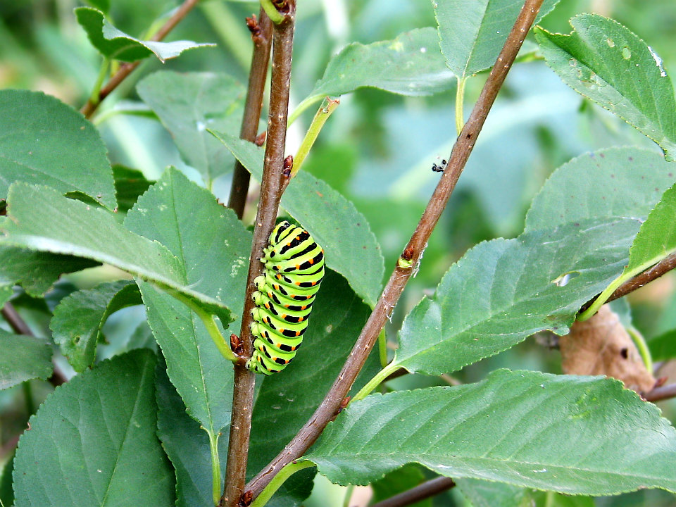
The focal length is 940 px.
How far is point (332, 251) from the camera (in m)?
0.222
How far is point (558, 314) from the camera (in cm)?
20.7
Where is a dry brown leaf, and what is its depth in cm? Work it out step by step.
Pixel: (604, 351)
Endpoints: (570, 331), (654, 381)
Apparent size = √((654 − 570)² + (381 − 331)²) = 98 px
True size ≈ 2.8 cm
Distance = focal length × true size / apparent size = 940 × 2.8 / 98 = 26.9 cm
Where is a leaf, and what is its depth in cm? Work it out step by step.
Pixel: (206, 275)
Endpoints: (181, 174), (212, 436)
Apparent size = √((212 − 181)² + (436 − 174)²) = 264 px
True size ≈ 6.0 cm
Distance = focal length × true size / apparent size = 940 × 6.0 / 264 = 21.4 cm
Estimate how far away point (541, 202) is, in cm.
24.3
